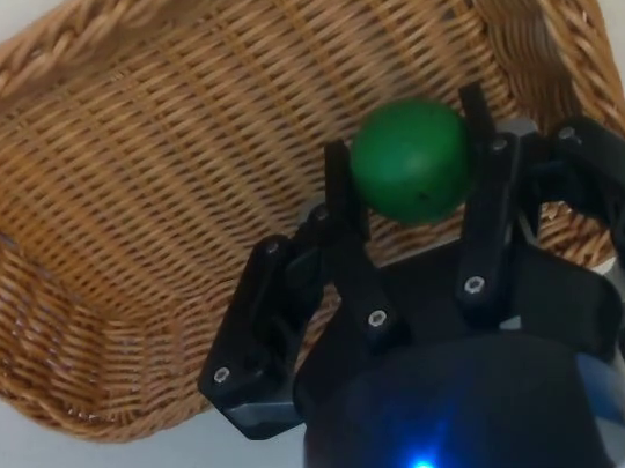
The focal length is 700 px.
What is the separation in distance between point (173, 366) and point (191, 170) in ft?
0.36

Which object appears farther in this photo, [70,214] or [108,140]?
[70,214]

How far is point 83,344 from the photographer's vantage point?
1.205 ft

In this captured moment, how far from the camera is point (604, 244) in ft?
0.93

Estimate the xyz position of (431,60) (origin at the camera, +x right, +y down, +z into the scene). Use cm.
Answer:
(4.8, -7.0, 28.4)

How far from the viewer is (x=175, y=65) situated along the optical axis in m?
0.28

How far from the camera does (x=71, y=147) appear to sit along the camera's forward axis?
0.31 meters

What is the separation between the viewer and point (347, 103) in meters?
0.29

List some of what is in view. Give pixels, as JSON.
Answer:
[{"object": "green ball", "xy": [409, 160]}]

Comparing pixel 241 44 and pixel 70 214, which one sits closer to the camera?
pixel 241 44

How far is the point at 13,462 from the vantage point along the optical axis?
19.45 inches

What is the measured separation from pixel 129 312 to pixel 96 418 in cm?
5.6

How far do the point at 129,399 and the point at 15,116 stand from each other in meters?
0.15

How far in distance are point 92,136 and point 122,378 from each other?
134mm

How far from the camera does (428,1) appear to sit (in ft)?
0.88

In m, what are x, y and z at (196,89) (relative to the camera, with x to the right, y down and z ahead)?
(-0.047, -0.059, 0.290)

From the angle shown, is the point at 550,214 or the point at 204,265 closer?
the point at 550,214

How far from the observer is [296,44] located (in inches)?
10.96
